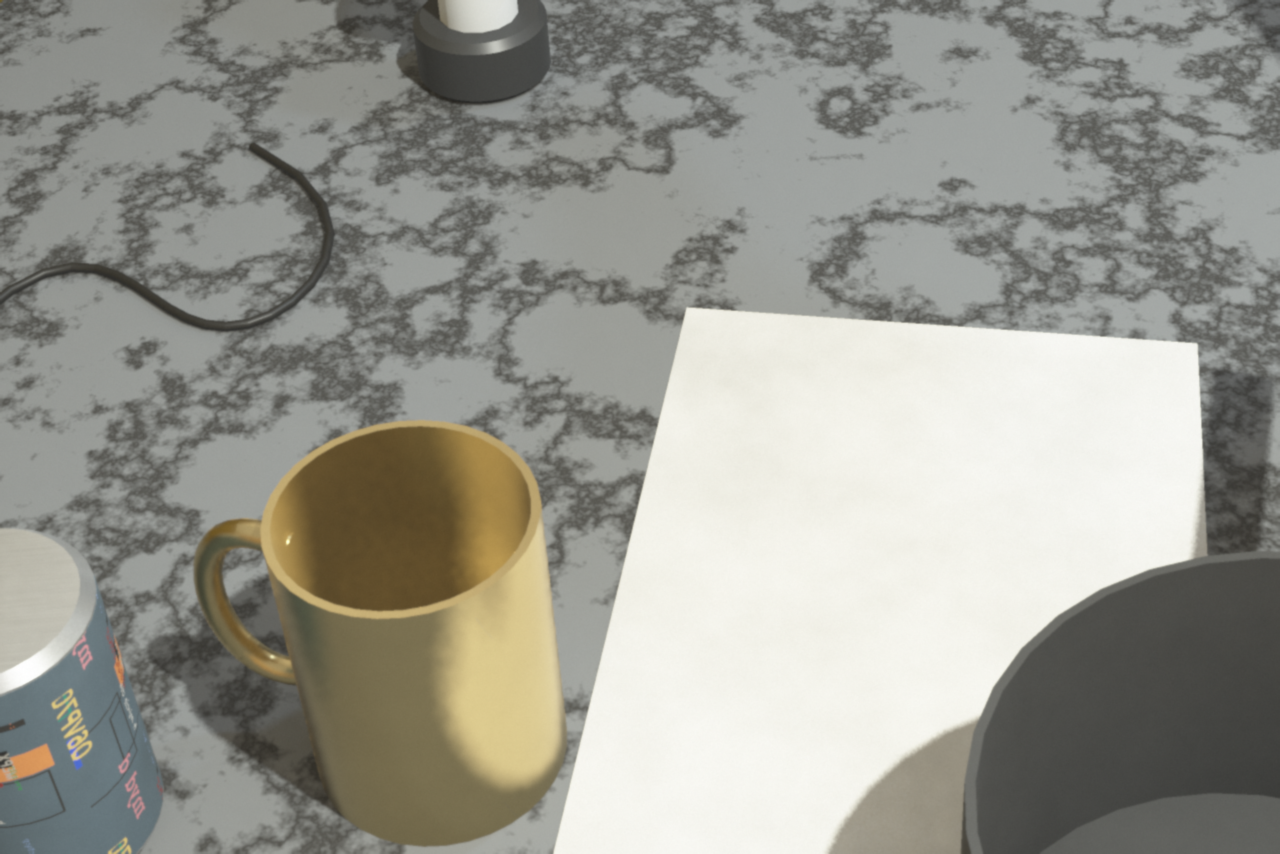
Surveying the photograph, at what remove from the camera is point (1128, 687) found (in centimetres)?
63.1

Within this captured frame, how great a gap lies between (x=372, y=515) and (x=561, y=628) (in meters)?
0.099

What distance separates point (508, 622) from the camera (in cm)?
62.9

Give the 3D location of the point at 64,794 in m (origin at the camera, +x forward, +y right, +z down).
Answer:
(0.639, -0.183, 0.117)

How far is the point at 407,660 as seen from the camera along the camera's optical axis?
61.7 centimetres

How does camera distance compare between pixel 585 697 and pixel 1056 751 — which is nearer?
pixel 1056 751

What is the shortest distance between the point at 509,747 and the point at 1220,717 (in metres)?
0.232

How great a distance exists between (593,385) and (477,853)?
24.1 cm

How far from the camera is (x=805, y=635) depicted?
0.743 metres

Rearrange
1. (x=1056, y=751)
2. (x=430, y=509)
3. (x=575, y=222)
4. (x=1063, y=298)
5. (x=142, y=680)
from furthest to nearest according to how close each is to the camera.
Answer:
(x=575, y=222), (x=1063, y=298), (x=142, y=680), (x=430, y=509), (x=1056, y=751)

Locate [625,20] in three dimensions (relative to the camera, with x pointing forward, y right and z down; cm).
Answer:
(107.1, -0.8, -21.7)

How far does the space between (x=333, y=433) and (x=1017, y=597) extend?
29.0cm

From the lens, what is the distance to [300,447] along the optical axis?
834 mm

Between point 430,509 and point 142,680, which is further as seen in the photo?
point 142,680

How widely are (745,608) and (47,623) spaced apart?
0.261 m

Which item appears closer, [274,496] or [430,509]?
[274,496]

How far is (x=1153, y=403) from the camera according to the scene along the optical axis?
827 mm

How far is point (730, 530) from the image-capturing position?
78.5cm

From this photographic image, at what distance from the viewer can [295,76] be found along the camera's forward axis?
104.6 centimetres

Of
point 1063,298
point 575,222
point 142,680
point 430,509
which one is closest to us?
point 430,509

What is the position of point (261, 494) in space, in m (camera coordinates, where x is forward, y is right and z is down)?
(0.814, -0.153, 0.027)

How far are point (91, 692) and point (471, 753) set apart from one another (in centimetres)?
12.2

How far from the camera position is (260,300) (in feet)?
2.979
